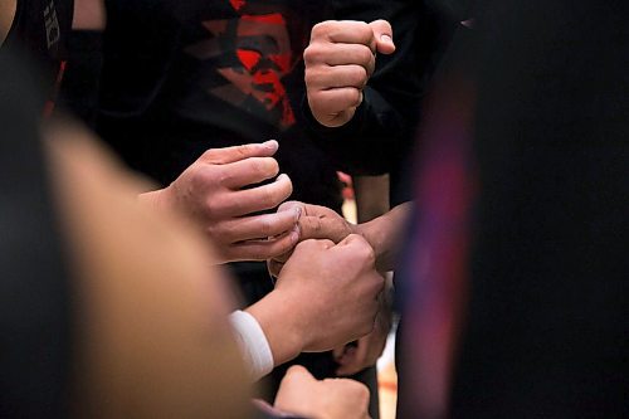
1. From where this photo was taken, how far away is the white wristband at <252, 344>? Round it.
134 cm.
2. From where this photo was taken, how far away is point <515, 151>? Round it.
114 cm.
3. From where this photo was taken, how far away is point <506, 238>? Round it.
115 cm.
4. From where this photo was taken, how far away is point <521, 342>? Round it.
116 cm.
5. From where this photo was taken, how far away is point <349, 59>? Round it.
158 cm.
